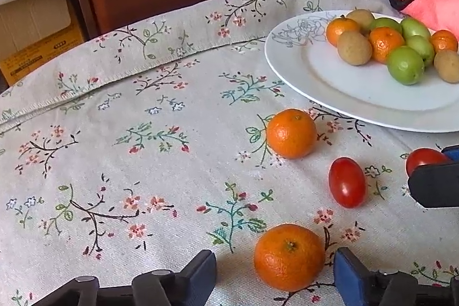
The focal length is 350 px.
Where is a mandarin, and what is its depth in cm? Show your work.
Pixel: (289, 257)
Edge pixels: (260, 237), (316, 277)
Size in the image = sqrt((316 - 260)^2 + (277 - 237)^2) = 69 px
Actual size: about 3.0 cm
Distance = focal length * actual size / size in the image = 350 * 3.0 / 69 = 15.2 cm
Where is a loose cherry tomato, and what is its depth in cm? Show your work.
Pixel: (347, 182)
Edge pixels: (347, 157), (347, 208)
Size in the image = 208 - 157 = 51 px
Actual size: about 2.9 cm
Distance = focal length * actual size / size in the image = 350 * 2.9 / 51 = 19.9 cm
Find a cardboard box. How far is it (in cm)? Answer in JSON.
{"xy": [34, 37], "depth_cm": 33.6}
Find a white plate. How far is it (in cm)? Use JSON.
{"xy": [370, 93], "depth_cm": 25.1}
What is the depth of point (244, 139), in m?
0.22
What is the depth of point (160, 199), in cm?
19.4
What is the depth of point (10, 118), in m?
0.23
